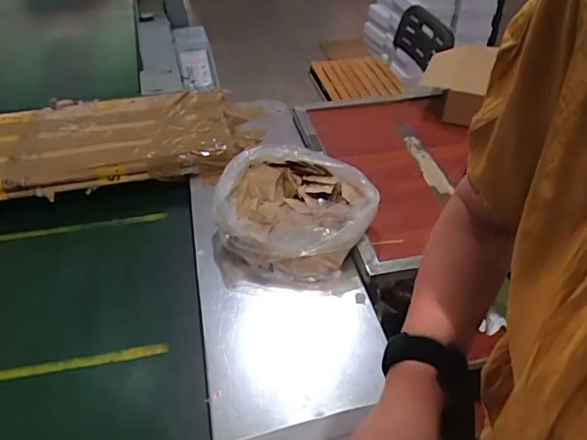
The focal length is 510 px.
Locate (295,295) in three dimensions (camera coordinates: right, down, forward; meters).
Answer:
(0.003, 0.130, 0.887)

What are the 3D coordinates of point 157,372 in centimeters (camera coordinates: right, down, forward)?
(-21.0, 23.6, 79.7)

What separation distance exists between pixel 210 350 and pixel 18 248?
55.5 centimetres

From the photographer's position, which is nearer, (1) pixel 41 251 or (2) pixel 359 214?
(2) pixel 359 214

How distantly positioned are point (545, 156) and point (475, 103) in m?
1.095

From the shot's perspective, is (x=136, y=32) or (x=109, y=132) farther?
(x=136, y=32)

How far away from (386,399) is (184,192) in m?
0.864

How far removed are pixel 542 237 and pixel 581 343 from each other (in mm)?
68

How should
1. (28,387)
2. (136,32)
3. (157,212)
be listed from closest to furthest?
(28,387) < (157,212) < (136,32)

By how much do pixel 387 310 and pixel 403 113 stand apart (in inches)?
19.06

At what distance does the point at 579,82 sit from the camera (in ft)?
0.830

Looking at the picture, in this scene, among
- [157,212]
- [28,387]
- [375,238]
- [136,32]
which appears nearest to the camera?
[28,387]

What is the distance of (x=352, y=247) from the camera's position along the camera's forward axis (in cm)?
89.0

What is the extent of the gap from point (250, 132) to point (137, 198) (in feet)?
1.057

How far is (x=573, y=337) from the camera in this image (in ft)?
0.805

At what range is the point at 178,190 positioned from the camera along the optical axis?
1139mm

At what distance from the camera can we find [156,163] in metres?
1.098

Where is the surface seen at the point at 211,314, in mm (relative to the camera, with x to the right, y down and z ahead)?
(-134, 155, 840)

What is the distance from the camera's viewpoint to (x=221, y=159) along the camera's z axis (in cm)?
114.1

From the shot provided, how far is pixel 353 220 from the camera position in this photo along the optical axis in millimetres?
863

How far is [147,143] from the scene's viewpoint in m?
1.143

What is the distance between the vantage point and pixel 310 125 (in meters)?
1.289

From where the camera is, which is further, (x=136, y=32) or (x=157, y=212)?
(x=136, y=32)
